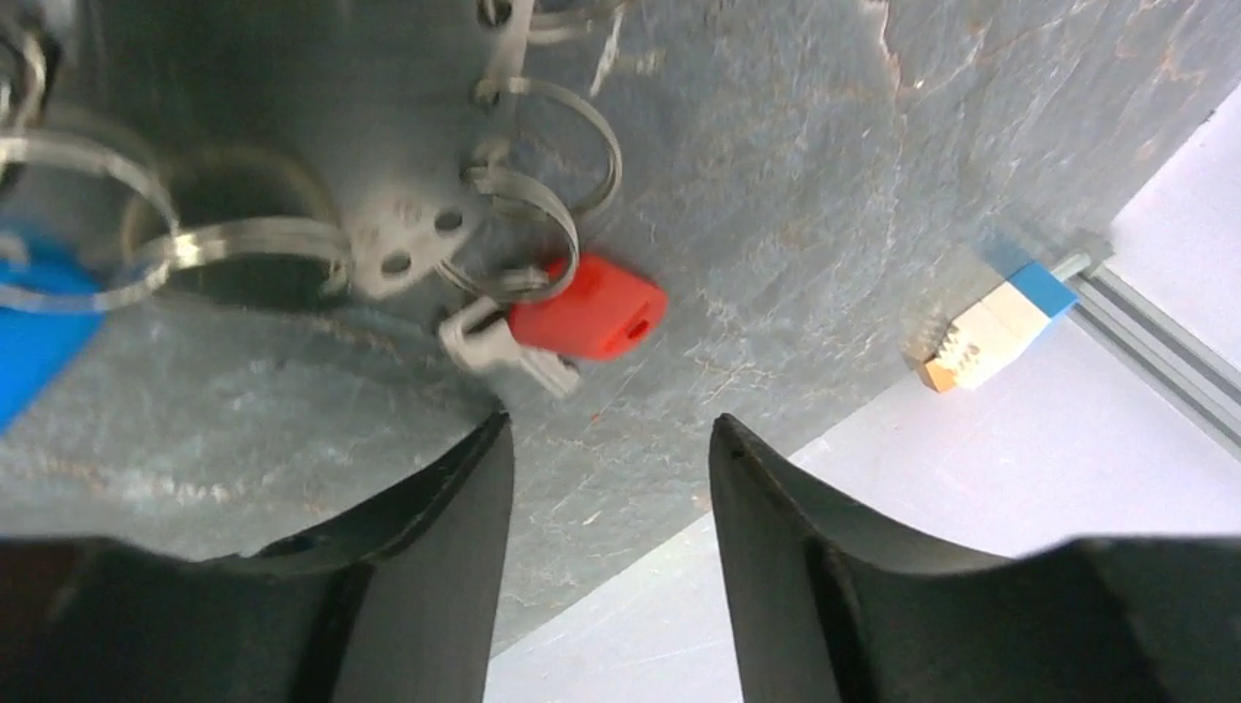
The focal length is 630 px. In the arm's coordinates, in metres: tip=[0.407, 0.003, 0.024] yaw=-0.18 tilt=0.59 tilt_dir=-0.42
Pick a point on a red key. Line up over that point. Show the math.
Red key: pixel (589, 306)
Spot straight below the gripper: (579, 381)
Gap right in the image ≈ 0.001 m
Gap up in the image ≈ 0.039 m
Image right, in the arm's axes = (cos(yaw), sin(yaw)) = (cos(-0.18), sin(-0.18)) = (0.984, -0.179)
Image up, in the arm's axes = (-sin(yaw), cos(yaw)) = (0.179, 0.984)
Move = gap right × image right + gap up × image up = 0.001 × (0.984, -0.179) + 0.039 × (0.179, 0.984) = (0.008, 0.038) m
New position = tip + move = (0.407, 0.003) + (0.008, 0.038) = (0.415, 0.041) m
Length of the move = √(0.008² + 0.038²) = 0.039 m
Lined up before moving (within 0.02 m)? 0.039 ≥ 0.02, so no
